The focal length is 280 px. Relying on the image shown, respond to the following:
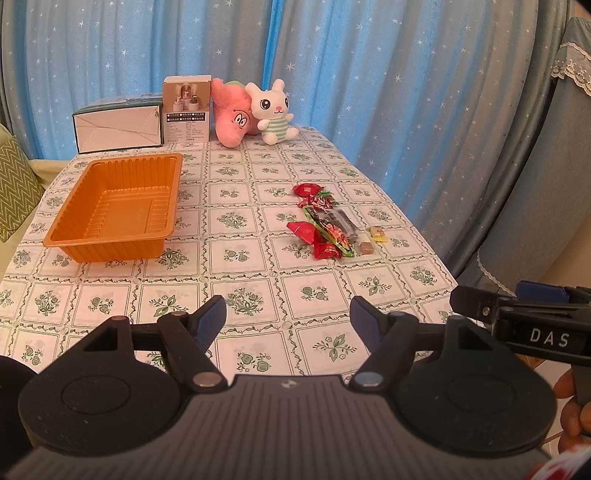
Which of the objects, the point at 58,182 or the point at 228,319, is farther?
the point at 58,182

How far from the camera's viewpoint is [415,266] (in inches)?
17.69

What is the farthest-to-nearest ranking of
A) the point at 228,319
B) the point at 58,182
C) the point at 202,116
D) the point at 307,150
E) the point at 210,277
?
the point at 307,150 > the point at 202,116 > the point at 58,182 > the point at 210,277 > the point at 228,319

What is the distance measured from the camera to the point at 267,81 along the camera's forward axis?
2.805ft

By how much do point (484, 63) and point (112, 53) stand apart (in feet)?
4.960

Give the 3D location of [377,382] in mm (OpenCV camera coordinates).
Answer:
(22, 36, 58)

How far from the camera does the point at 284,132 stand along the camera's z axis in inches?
30.07

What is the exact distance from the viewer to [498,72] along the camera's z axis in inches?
29.70

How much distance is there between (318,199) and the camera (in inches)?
20.85

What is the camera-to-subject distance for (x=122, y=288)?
33.2 centimetres

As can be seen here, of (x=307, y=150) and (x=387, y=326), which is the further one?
(x=307, y=150)

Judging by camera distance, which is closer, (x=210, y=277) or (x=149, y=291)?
(x=149, y=291)

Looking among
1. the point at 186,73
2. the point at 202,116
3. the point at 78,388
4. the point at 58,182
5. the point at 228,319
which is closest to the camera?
the point at 78,388

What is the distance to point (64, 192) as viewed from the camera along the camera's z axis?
1.531 feet

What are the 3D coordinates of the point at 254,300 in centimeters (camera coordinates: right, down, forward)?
(-4.5, 9.0, 36.0)

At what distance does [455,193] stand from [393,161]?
1.225ft

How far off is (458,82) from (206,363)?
1233 mm

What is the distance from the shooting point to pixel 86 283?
0.321m

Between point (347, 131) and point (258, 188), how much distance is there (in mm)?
628

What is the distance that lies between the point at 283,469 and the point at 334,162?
0.743m

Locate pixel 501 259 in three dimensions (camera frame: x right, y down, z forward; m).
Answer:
(0.991, 0.124, 0.997)

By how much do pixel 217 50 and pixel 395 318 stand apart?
1.024 metres

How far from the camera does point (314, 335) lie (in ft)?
1.079
